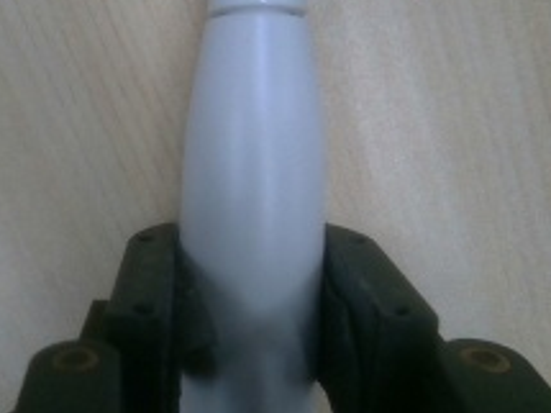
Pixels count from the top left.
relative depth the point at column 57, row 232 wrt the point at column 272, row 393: 0.022 m
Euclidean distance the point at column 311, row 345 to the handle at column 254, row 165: 0.030 m
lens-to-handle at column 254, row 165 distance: 0.080 m
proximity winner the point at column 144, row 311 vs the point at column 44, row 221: the point at column 144, row 311
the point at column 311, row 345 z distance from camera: 0.088 m
